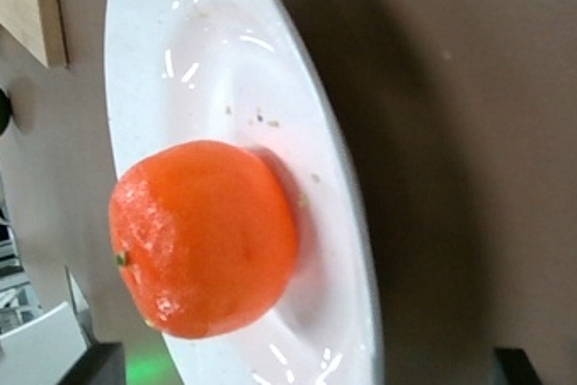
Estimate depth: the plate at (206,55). 268 millimetres.
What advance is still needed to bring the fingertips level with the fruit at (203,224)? 58 millimetres.
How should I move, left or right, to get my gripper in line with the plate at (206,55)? Left.
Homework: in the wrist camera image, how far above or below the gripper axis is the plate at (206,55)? Up: 76 millimetres.
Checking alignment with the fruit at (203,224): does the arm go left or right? Left.
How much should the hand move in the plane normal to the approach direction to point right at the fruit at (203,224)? Left: 39 millimetres and up: 21 millimetres.
